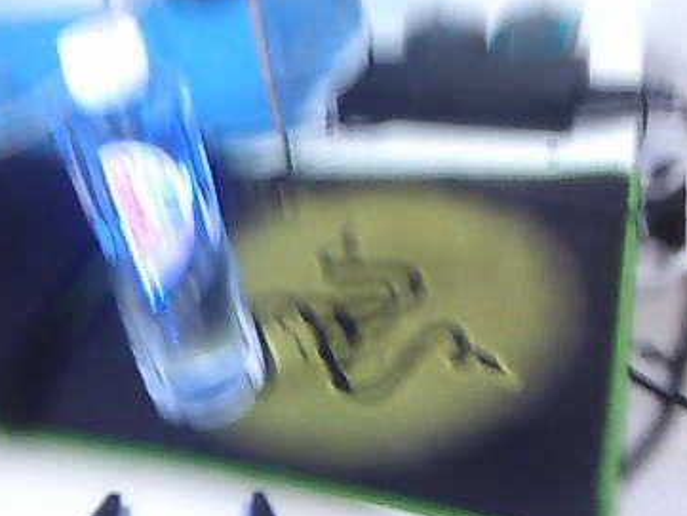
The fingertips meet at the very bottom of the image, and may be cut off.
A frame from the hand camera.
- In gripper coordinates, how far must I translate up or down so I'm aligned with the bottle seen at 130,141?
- Down: 8.6 centimetres.
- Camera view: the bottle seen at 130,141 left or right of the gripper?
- left
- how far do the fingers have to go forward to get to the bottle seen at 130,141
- Roughly 22.2 centimetres.
